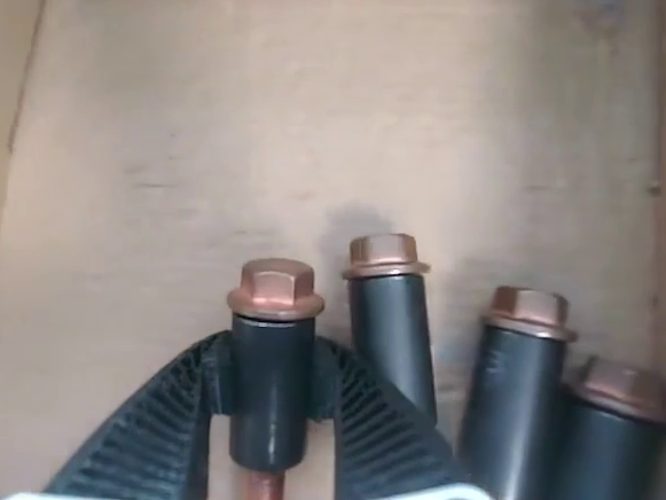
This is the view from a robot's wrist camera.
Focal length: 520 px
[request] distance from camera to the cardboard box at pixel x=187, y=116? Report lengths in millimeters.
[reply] It's about 161 mm away.
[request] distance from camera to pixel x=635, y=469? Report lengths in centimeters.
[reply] About 11.1 cm.
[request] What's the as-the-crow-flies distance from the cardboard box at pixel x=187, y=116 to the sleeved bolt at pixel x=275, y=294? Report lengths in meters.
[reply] Just about 0.078 m.
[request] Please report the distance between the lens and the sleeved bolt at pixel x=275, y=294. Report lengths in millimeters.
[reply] About 111 mm.
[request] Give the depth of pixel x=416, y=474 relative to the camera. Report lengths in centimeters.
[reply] 8.4 cm.
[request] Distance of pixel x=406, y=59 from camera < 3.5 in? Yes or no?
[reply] no
